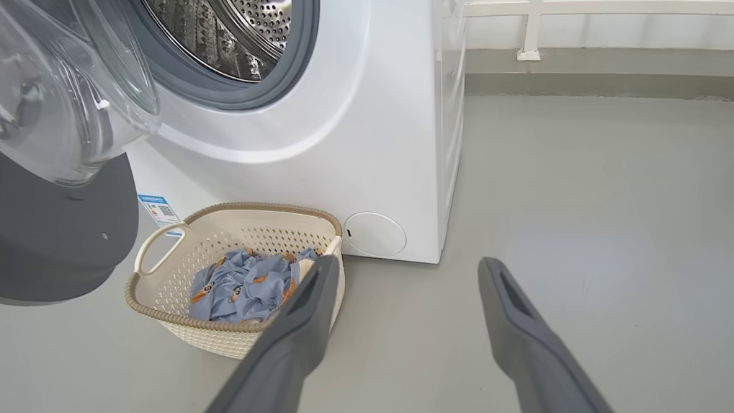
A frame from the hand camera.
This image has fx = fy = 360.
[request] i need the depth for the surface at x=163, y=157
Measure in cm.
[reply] 59.8 cm
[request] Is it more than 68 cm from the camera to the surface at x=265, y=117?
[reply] no
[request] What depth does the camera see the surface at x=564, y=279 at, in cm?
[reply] 53.4 cm
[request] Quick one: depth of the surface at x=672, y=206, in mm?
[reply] 611 mm
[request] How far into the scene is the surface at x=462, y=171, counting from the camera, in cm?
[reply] 79.6 cm
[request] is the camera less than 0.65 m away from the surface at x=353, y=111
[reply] yes
